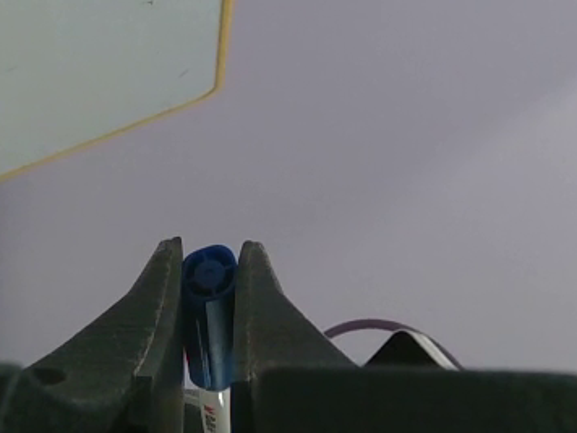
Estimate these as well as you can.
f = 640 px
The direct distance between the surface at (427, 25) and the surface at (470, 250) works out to 324 millimetres.
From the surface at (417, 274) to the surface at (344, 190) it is 147 millimetres.
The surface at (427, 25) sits 908 millimetres from the camera.
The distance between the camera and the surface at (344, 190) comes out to 861 millimetres.
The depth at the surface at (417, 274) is 860 millimetres.
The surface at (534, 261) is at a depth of 884 millimetres.
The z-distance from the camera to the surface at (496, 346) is 863 millimetres.
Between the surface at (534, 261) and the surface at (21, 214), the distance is 680 millimetres.
